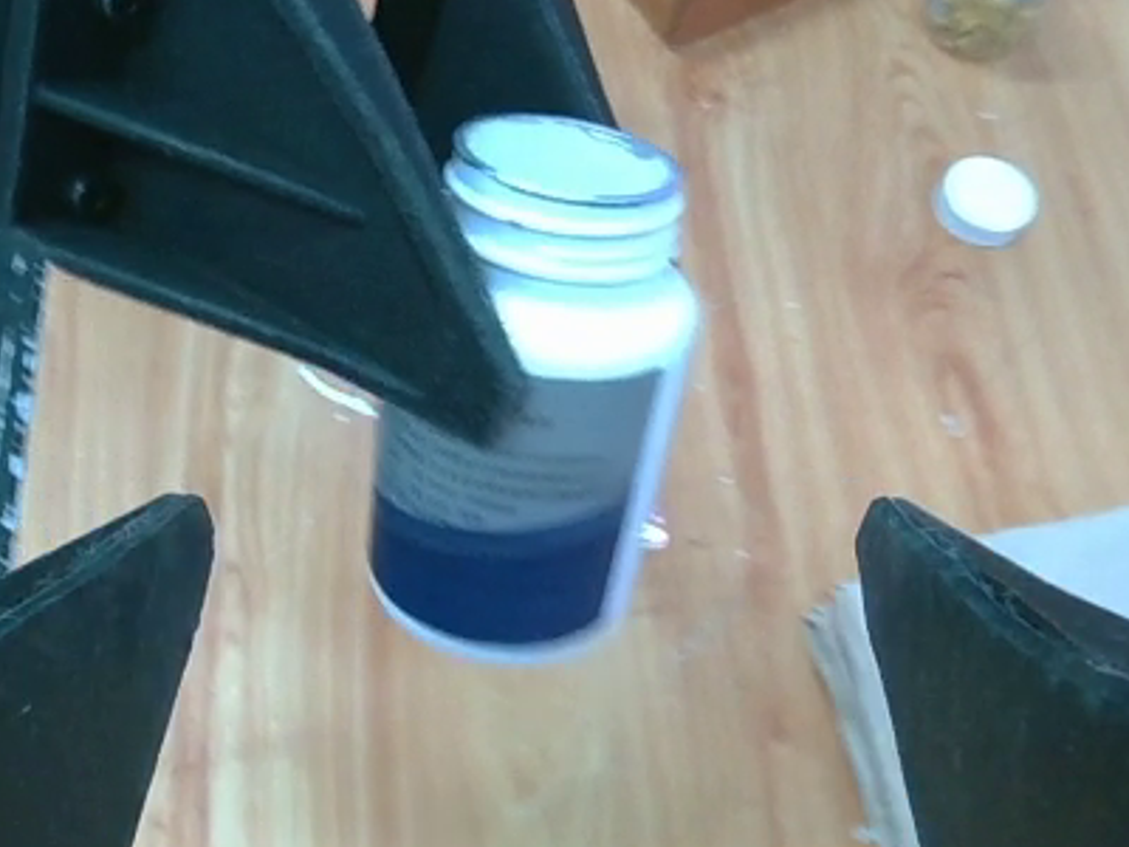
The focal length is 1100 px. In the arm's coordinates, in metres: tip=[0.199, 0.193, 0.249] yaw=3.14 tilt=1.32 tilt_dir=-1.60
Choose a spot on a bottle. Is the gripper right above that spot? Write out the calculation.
Bottle: at (509, 540)
Spot straight below the gripper: (520, 566)
Offset right in the picture ≈ -0.002 m
Offset up in the picture ≈ 0.004 m
Picture right, in the arm's axes = (cos(yaw), sin(yaw)) = (cos(3.14), sin(3.14)) = (-1.000, 0.002)
Picture up, in the arm's axes = (-sin(yaw), cos(yaw)) = (-0.002, -1.000)
Move = offset right × picture right + offset up × picture up = -0.002 × (-1.000, 0.002) + 0.004 × (-0.002, -1.000) = (0.002, -0.004) m
New position = tip + move = (0.199, 0.193) + (0.002, -0.004) = (0.201, 0.189) m
Length of the move = √(0.002² + (-0.004)²) = 0.004 m
Lined up (within 0.02 m)? 0.004 < 0.02, so yes
